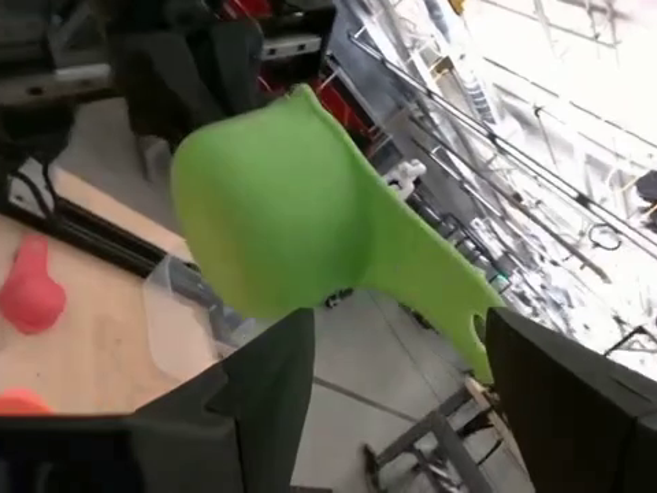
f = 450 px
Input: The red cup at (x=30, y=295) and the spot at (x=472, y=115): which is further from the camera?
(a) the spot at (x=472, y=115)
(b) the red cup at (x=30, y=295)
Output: (a)
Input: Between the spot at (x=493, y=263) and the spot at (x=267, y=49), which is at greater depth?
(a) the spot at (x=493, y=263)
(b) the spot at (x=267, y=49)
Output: (a)
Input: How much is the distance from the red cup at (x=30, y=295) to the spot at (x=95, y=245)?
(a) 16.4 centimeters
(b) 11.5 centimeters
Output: (a)
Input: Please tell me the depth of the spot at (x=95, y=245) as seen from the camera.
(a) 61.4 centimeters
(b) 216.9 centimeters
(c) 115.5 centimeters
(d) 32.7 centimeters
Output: (a)
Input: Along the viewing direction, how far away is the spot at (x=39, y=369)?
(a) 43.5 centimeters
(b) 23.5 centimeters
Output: (a)
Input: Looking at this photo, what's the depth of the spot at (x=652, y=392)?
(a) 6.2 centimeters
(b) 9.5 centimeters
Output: (a)
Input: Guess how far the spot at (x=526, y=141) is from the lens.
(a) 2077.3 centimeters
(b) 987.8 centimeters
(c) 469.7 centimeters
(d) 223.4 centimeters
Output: (c)
